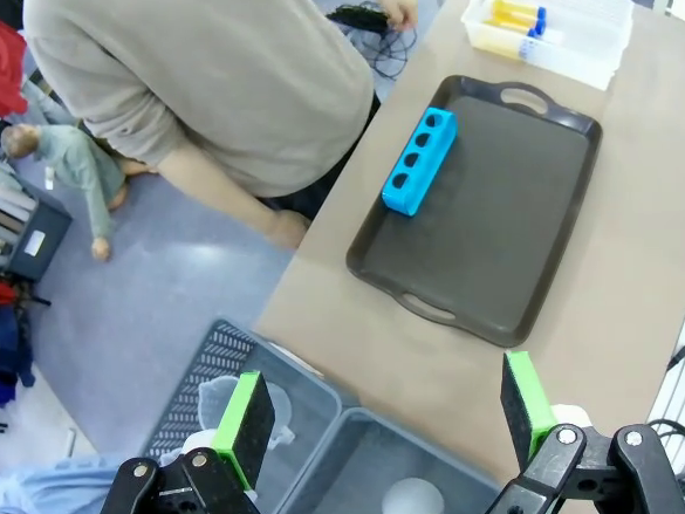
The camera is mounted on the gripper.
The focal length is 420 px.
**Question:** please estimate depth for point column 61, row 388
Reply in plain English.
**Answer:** Point column 61, row 388 lies at roughly 78.8 inches from the camera.

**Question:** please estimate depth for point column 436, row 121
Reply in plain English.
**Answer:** Point column 436, row 121 lies at roughly 24.8 inches from the camera.

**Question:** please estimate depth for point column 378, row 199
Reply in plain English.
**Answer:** Point column 378, row 199 lies at roughly 25.2 inches from the camera.

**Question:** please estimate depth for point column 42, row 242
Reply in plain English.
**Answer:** Point column 42, row 242 lies at roughly 88.5 inches from the camera.

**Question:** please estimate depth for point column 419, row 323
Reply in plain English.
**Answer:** Point column 419, row 323 lies at roughly 23.5 inches from the camera.

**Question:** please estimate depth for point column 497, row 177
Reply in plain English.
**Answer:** Point column 497, row 177 lies at roughly 24.4 inches from the camera.

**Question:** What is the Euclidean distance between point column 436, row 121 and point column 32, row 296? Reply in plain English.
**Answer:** A string stretched from point column 436, row 121 to point column 32, row 296 would measure 105.0 inches.

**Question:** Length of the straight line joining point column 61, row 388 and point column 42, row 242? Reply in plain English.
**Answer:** Point column 61, row 388 and point column 42, row 242 are 36.5 inches apart.

